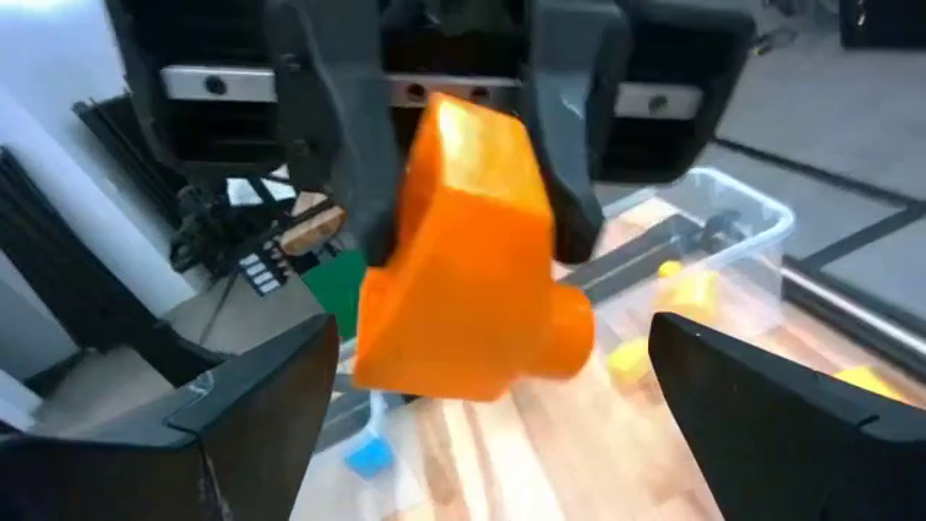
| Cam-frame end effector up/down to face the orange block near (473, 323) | up |
